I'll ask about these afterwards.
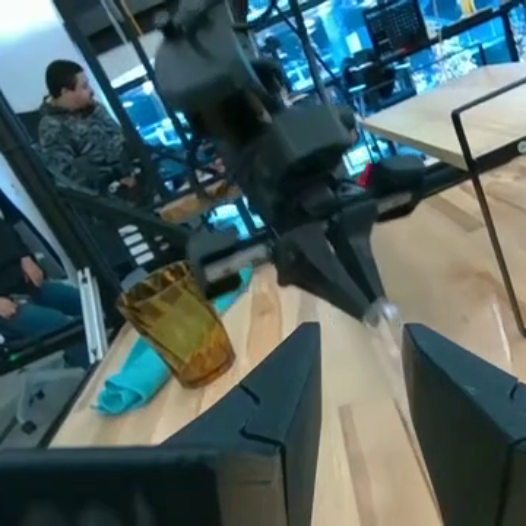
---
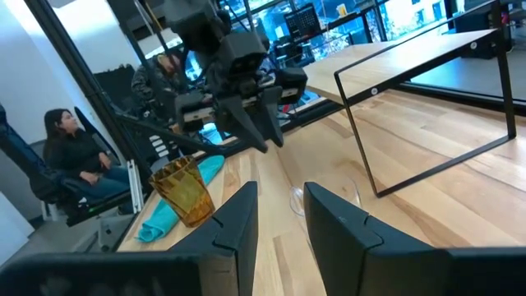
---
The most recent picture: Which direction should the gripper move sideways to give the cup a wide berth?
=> Right.
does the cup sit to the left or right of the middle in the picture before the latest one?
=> Left.
